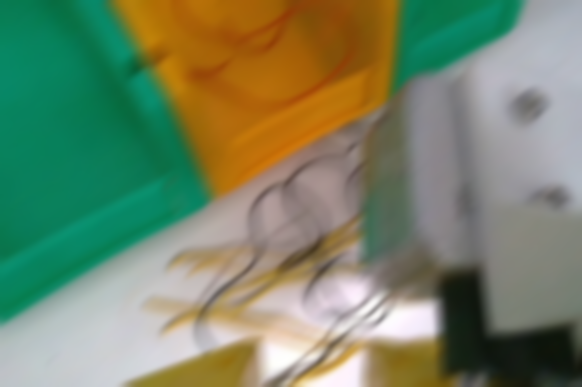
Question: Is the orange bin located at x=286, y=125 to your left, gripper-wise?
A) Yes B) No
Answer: A

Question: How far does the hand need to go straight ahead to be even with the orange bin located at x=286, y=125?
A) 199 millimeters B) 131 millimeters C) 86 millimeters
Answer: B

